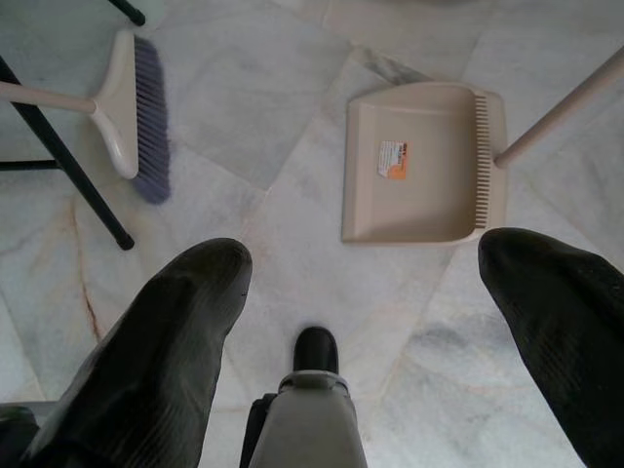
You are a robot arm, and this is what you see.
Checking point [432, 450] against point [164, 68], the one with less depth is point [432, 450].
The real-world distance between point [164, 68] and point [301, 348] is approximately 55.9 cm.
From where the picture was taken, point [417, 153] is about 65.9 cm away.
